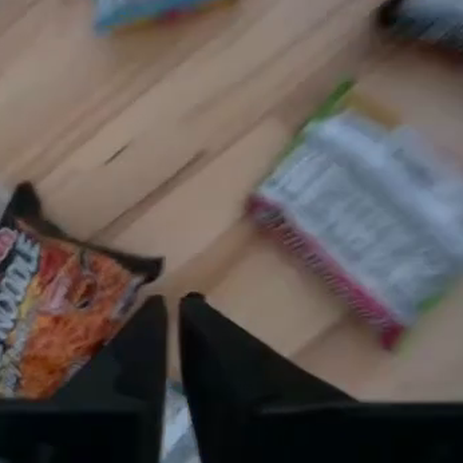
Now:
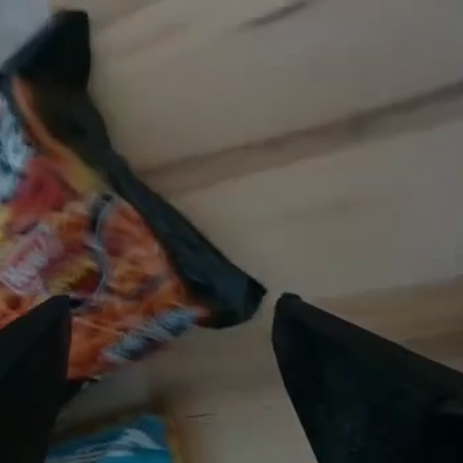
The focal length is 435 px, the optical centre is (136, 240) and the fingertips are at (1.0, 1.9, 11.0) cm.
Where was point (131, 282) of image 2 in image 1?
[109, 279]
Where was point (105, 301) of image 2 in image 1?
[102, 294]
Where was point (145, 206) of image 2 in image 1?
[101, 248]
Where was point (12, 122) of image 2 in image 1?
[24, 237]
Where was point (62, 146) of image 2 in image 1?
[53, 238]
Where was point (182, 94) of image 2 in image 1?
[90, 199]
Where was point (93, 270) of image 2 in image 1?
[89, 284]
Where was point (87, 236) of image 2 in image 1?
[82, 269]
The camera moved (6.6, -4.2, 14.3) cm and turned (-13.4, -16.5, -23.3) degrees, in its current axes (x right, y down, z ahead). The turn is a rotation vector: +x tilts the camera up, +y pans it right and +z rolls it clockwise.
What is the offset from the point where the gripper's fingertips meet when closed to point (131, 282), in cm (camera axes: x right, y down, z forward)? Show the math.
Match in image 1: (109, 279)
Lens distortion: small
With the camera's turn undone = (109, 279) rotated by (13.4, 16.5, 23.3) degrees = (241, 190)
Parallax in x = 241 - 131 = 110 px
Pixels from centre = 241 - 136 = 105 px
Depth = (focal length × move right - pixels from centre × move ahead) / parallax = (435 × 6.6 - 105 × 14.3) / 110 = (2871 - 1501.5) / 110 = 1369.5 / 110 = 12.4 cm
Right of the camera = (x - centre x) × depth / focal length = (131 - 136) × 12.4 / 435 = -0.1 cm
Down from the camera = (y - centre y) × depth / focal length = (282 - 240) × 12.4 / 435 = 1.2 cm
From the fingertips = (right, down, depth) - fingertips = (-0.1, 1.2, 12.4) - (1.0, 1.9, 11.0) = (-1.1, -0.7, 1.4) cm
Would closing now pinch that exact spot? no
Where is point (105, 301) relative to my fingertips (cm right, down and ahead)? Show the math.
Match in image 1: (102, 294)
Lens distortion: small
With the camera's turn undone = (102, 294) rotated by (13.4, 16.5, 23.3) degrees = (228, 202)
Parallax in x = 228 - 105 = 123 px
Pixels from centre = 228 - 136 = 92 px
Depth = (focal length × move right - pixels from centre × move ahead) / parallax = (435 × 6.6 - 92 × 14.3) / 123 = (2871 - 1315.6) / 123 = 1555.4 / 123 = 12.6 cm
Right of the camera = (x - centre x) × depth / focal length = (105 - 136) × 12.6 / 435 = -0.9 cm
Down from the camera = (y - centre y) × depth / focal length = (301 - 240) × 12.6 / 435 = 1.8 cm
From the fingertips = (right, down, depth) - fingertips = (-0.9, 1.8, 12.6) - (1.0, 1.9, 11.0) = (-1.9, -0.1, 1.6) cm
Would closing now pinch that exact spot? no
